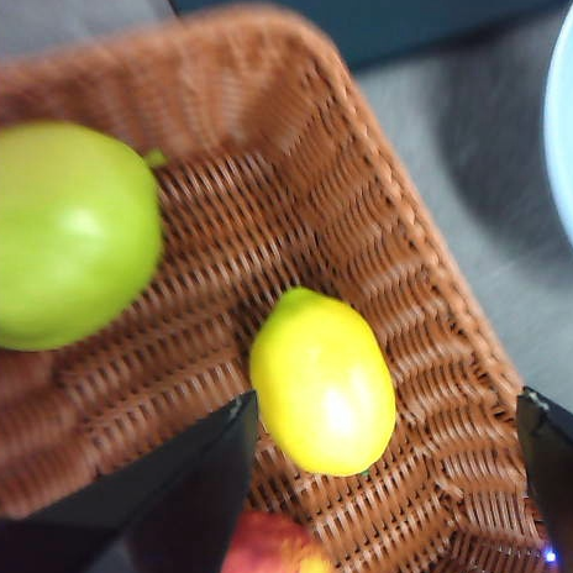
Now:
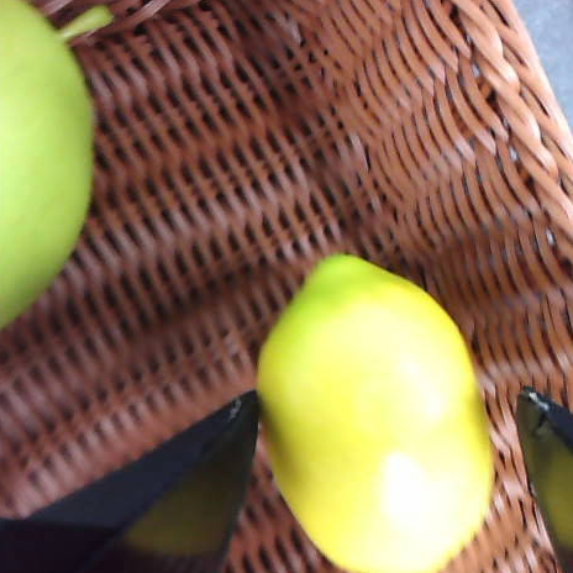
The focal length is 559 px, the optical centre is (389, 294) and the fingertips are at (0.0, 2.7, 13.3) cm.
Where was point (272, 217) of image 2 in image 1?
[258, 275]
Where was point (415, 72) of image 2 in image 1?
[344, 189]
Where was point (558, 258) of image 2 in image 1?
[430, 285]
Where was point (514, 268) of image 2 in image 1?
[407, 295]
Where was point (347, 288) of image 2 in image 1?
[302, 301]
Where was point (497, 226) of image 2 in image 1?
[396, 272]
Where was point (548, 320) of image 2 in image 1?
[429, 324]
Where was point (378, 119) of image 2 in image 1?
[323, 216]
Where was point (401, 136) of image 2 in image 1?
[338, 225]
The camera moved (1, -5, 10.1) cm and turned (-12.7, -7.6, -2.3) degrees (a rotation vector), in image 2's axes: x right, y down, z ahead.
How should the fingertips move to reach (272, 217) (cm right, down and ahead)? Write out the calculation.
Match in image 1: (258, 275)
Lens distortion: small
Corrected for the turn = (258, 275) rotated by (12.7, 7.6, 2.3) degrees = (335, 146)
Shift in y = 146 − 217 = -71 px
Pixels from centre = 146 − 294 = -148 px
Depth = (focal length × move down − pixels from centre × move ahead) ÷ shift = (559 × (-5) − (-148) × 10.1) ÷ (-71) = (-2795 − (-1494.8)) ÷ (-71) = -1300.2 ÷ (-71) = 18.3 cm
Right of the camera = (x − centre x) × depth ÷ focal length = (272 − 389) × 18.3 ÷ 559 = -3.8 cm
Down from the camera = (y − centre y) × depth ÷ focal length = (217 − 294) × 18.3 ÷ 559 = -2.5 cm
Offset = (right, down, depth) − fingertips = (-3.8, -2.5, 18.3) − (0.0, 2.7, 13.3) = (-3.8, -5.2, 5.0) cm
Is that point where the fingertips would close? no
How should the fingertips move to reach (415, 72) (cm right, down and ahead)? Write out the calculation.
Match in image 1: (344, 189)
Lens distortion: small, but there's too little parallax to triangulate reliably
Depth by eye ≈ 15.4 cm
Right of the camera = (x − centre x) × depth ÷ focal length = (415 − 389) × 15.4 ÷ 559 = 0.7 cm
Down from the camera = (y − centre y) × depth ÷ focal length = (72 − 294) × 15.4 ÷ 559 = -6.1 cm
Offset = (right, down, depth) − fingertips = (0.7, -6.1, 15.4) − (0.0, 2.7, 13.3) = (0.7, -8.8, 2.1) cm
Is that point where the fingertips would close? no
